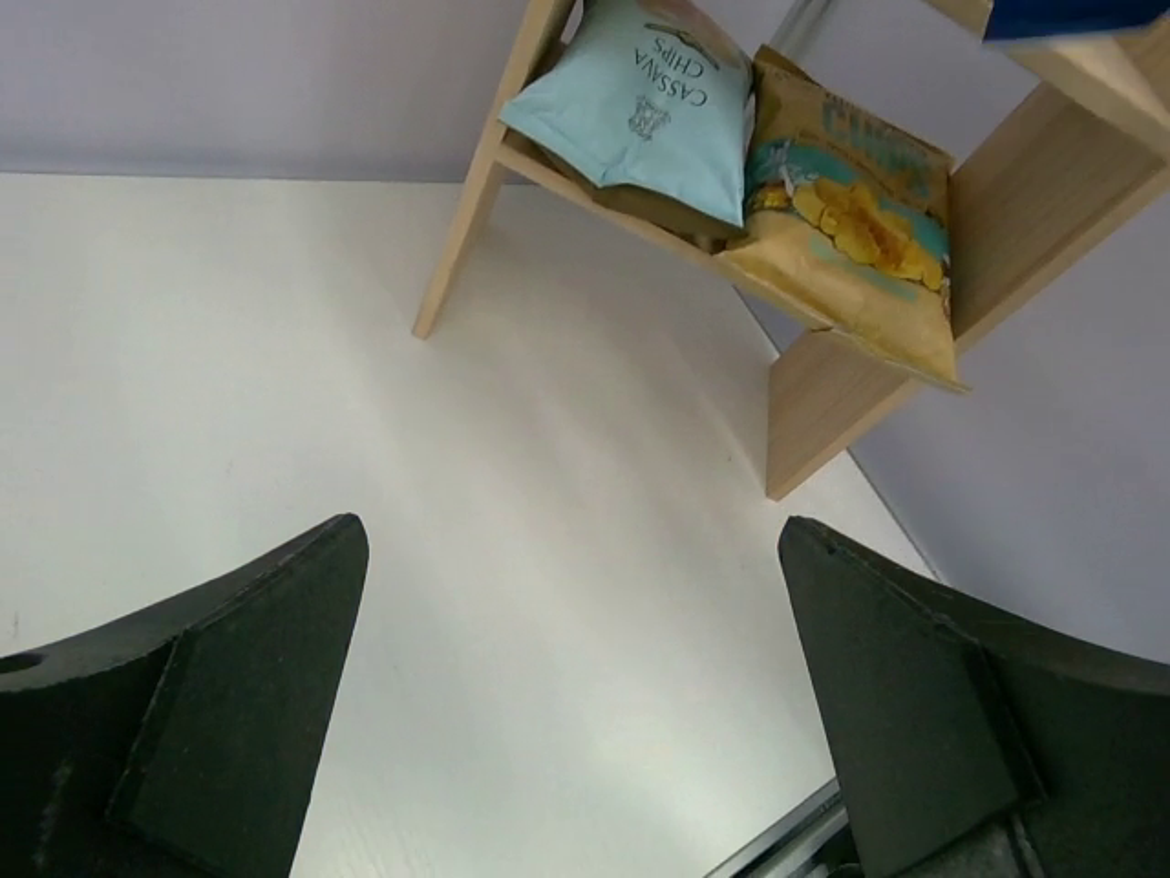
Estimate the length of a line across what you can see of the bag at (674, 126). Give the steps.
True size ≈ 14.7 cm
Edges: (571, 45), (743, 181)
Size in the image = √((743 - 571)² + (181 - 45)²) = 219 px
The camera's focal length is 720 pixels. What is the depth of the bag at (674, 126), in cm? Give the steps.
Depth = focal length · true size / size in the image = 720 · 14.7 / 219 = 48.3 cm
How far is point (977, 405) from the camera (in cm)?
77.9
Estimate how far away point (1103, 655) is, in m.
0.079
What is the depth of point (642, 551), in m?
0.625
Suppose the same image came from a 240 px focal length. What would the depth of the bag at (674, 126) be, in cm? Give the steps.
Depth = focal length · true size / size in the image = 240 · 14.7 / 219 = 16.1 cm
